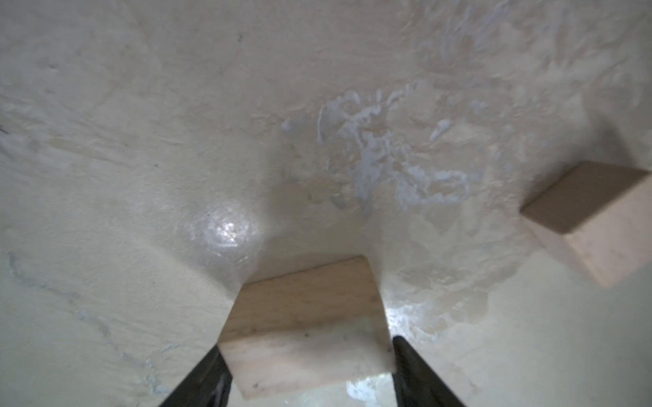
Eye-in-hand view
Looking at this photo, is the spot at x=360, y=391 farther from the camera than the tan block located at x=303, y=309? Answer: yes
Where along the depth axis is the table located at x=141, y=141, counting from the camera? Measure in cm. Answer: about 8.9 cm
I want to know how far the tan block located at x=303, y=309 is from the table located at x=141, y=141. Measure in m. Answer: about 0.086 m
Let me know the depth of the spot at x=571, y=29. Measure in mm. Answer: about 76 mm
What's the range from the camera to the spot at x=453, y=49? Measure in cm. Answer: about 7.8 cm
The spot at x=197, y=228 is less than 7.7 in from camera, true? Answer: yes
